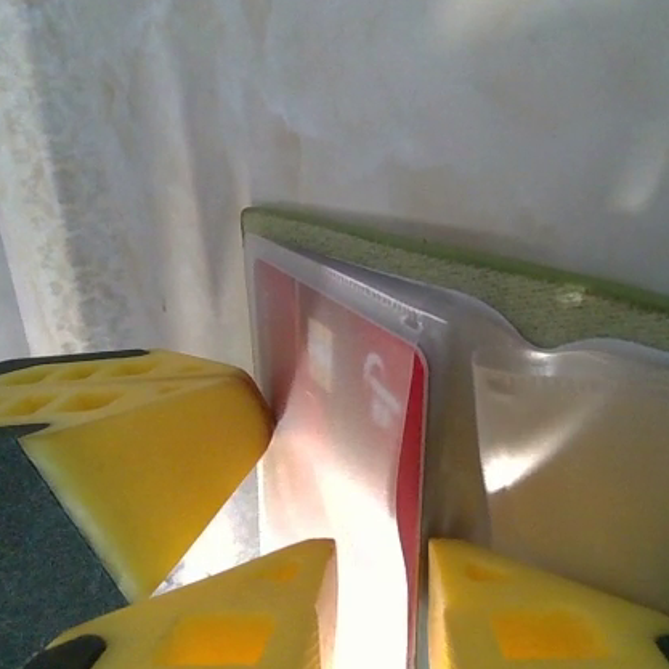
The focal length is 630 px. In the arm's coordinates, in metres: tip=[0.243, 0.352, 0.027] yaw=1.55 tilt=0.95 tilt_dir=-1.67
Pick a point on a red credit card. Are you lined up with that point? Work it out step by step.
Red credit card: at (342, 381)
Where the gripper would land, going straight down: (449, 535)
Offset right in the picture ≈ -0.029 m
Offset up in the picture ≈ 0.016 m
Picture right, in the arm's axes = (cos(yaw), sin(yaw)) = (cos(1.55), sin(1.55)) = (0.021, 1.000)
Picture up, in the arm's axes = (-sin(yaw), cos(yaw)) = (-1.000, 0.021)
Move = offset right × picture right + offset up × picture up = -0.029 × (0.021, 1.000) + 0.016 × (-1.000, 0.021) = (-0.017, -0.029) m
New position = tip + move = (0.243, 0.352) + (-0.017, -0.029) = (0.226, 0.323) m
Distance to move = √((-0.017)² + (-0.029)²) = 0.034 m
Lined up (within 0.02 m)? 0.034 ≥ 0.02, so no
